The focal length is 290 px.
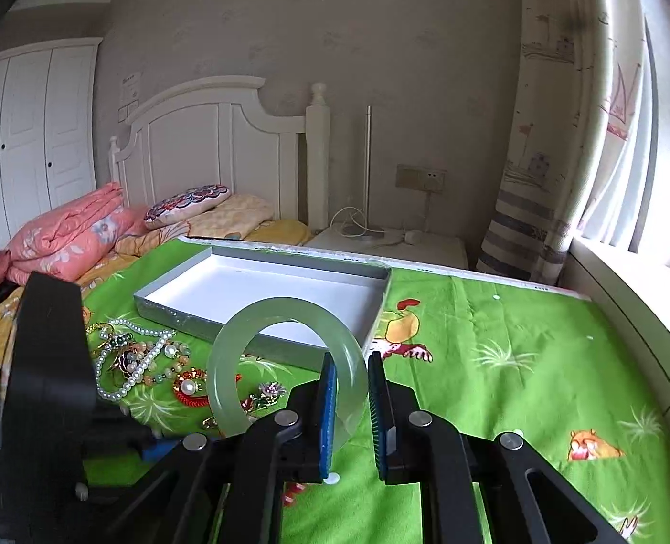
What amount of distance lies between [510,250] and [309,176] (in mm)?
761

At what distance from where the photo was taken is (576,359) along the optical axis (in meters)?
0.24

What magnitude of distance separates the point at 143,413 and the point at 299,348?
6.06 inches

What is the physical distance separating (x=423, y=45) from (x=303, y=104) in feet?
1.70

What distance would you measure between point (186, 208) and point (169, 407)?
35.95 inches

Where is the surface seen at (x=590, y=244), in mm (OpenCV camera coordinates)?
(501, -64, 415)

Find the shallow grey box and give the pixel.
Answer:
[262,342]

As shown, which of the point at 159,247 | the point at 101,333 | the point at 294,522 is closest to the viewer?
the point at 294,522

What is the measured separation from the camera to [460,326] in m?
0.31

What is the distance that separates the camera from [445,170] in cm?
96.6

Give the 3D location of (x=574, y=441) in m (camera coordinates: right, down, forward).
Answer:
(0.194, 0.135, 0.148)

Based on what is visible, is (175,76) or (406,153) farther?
(175,76)

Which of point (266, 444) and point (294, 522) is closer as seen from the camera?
point (266, 444)

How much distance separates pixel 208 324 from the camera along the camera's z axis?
0.878ft

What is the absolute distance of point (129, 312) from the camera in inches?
12.88

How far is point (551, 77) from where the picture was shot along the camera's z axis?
46.4 centimetres

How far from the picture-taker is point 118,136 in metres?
1.39

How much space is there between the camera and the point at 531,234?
24.73 inches

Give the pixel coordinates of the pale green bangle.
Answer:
(234, 356)
